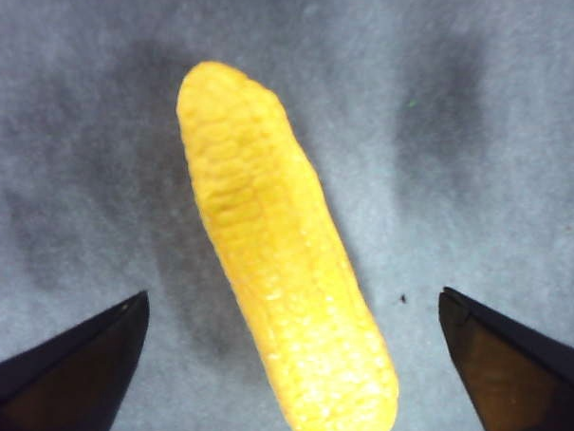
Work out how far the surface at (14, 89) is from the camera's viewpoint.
14.8 cm

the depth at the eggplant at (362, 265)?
I can't see the eggplant here.

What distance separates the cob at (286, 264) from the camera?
13.1 cm

